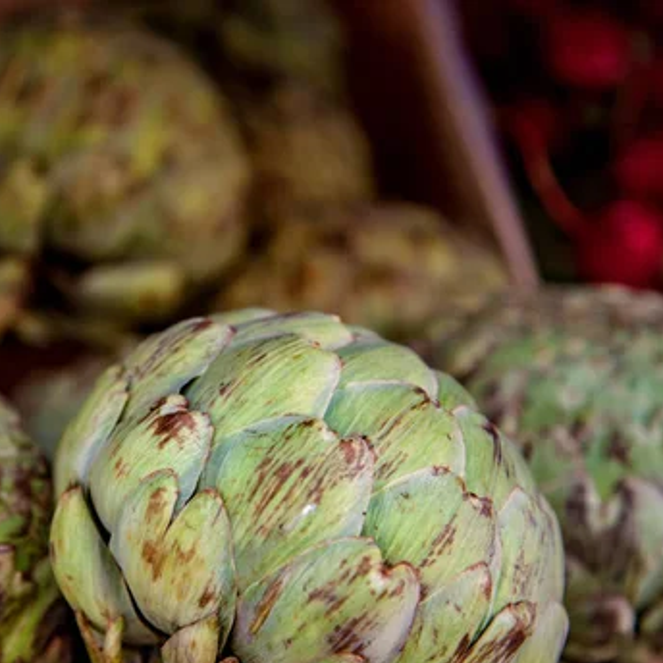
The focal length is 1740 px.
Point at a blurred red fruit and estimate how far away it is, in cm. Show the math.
Pixel: (588, 49)
Opposite edges: (546, 31), (631, 68)
Span in the image = √((631 - 546)² + (68 - 31)²) = 93 px
Real span ≈ 3.1 cm
Depth = focal length × real span / span in the image = 1740 × 3.1 / 93 = 58.0 cm
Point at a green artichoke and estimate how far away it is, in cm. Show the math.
Pixel: (305, 538)
Opposite edges: (62, 442), (563, 638)
Span in the image = √((563 - 62)² + (638 - 442)²) = 538 px
Real span ≈ 9.9 cm
Depth = focal length × real span / span in the image = 1740 × 9.9 / 538 = 32.0 cm
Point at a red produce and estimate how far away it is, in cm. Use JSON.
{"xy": [623, 245], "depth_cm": 54.5}
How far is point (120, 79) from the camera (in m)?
0.451
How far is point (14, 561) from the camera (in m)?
0.348
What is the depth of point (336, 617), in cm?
31.2
